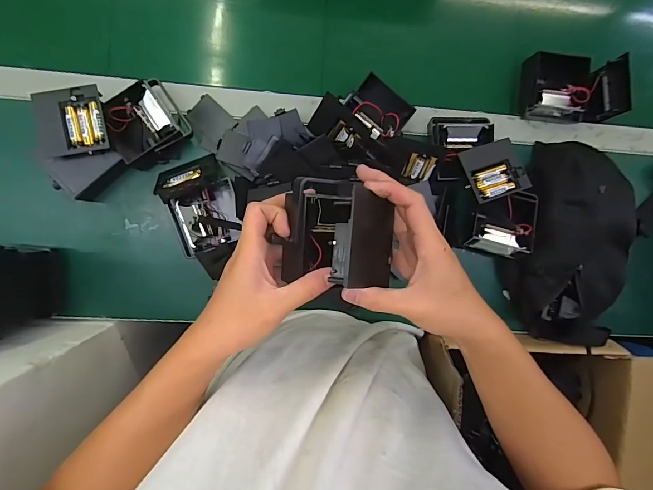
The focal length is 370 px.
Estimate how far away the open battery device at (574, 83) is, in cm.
54.7
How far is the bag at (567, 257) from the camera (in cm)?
54.0
